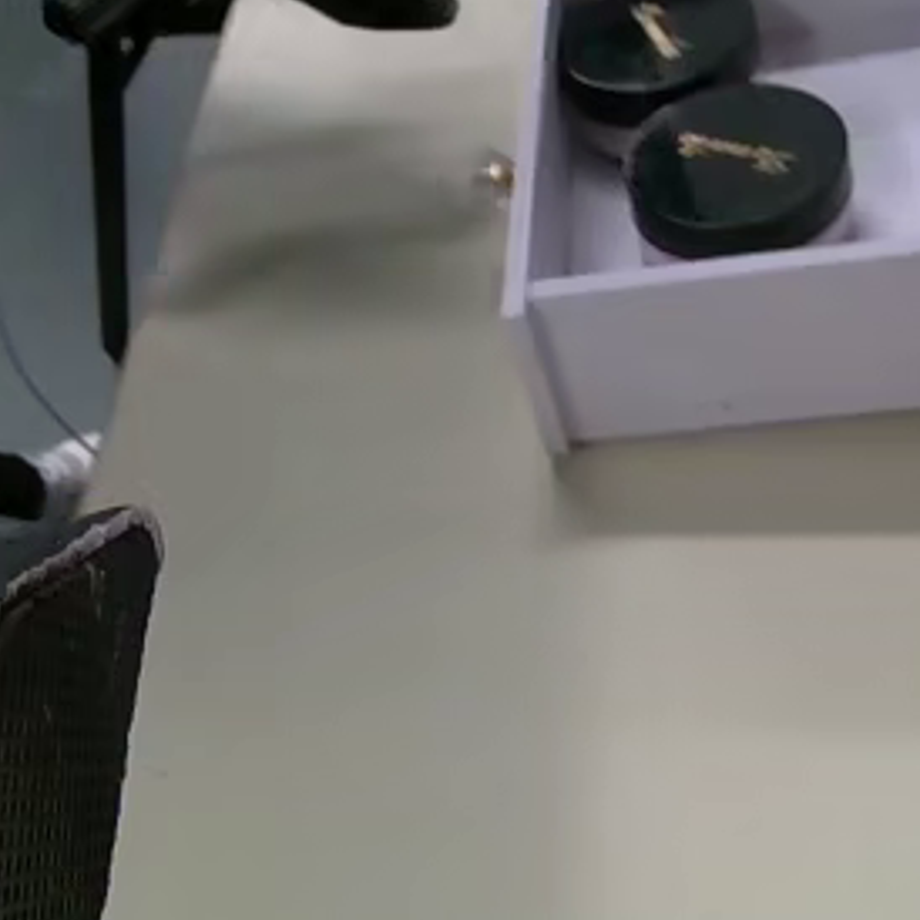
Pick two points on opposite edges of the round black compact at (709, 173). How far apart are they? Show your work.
Physical span ~ 5.2 cm
Edges: (628, 182), (849, 158)
Apparent span = sqrt((849 - 628)**2 + (182 - 158)**2) = 222 px
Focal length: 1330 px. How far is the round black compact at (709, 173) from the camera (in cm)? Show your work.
Depth = focal length * physical span / apparent span = 1330 * 5.2 / 222 = 31.2 cm
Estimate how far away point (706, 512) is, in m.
0.298
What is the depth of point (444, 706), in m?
0.277
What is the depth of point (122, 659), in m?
0.093
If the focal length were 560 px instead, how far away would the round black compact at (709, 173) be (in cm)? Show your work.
Depth = focal length * physical span / apparent span = 560 * 5.2 / 222 = 13.1 cm
